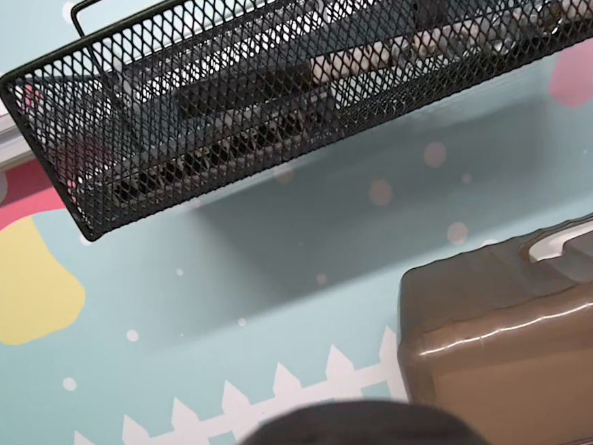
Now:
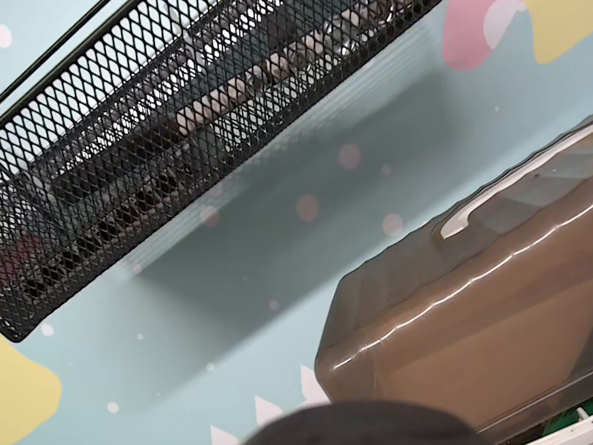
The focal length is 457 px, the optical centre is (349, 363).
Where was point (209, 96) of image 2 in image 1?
[348, 52]
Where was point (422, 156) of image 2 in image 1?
[504, 175]
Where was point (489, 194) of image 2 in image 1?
[583, 230]
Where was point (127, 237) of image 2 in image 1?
[237, 167]
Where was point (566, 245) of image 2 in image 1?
out of view
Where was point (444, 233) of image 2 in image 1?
[534, 254]
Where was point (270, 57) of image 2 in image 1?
[421, 32]
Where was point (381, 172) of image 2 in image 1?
[461, 179]
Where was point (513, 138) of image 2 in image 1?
[592, 184]
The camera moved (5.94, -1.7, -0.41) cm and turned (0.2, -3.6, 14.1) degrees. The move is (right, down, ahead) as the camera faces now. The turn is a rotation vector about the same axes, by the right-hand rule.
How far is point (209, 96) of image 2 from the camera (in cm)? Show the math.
Match in image 1: (348, 52)
Lens distortion: small, but non-square pixels can throw off triangulation
Depth ≈ 26.1 cm
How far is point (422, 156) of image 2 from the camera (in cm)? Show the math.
Match in image 1: (504, 175)
Lens distortion: small, but non-square pixels can throw off triangulation
Depth ≈ 42.7 cm
